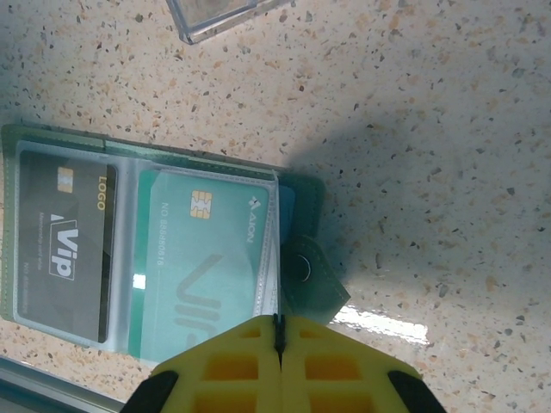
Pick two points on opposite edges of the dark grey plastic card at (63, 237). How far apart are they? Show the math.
Physical span ~ 8.5 cm
Edges: (58, 329), (68, 158)
Apparent span = sqrt((68 - 58)**2 + (329 - 158)**2) = 171 px
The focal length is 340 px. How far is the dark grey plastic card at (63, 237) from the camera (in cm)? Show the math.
Distance from the camera = focal length * physical span / apparent span = 340 * 8.5 / 171 = 16.9 cm
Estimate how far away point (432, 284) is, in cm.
13.0
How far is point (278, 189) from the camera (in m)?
0.13
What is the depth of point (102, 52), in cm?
14.8
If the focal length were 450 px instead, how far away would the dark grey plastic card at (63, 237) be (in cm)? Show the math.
Distance from the camera = focal length * physical span / apparent span = 450 * 8.5 / 171 = 22.4 cm
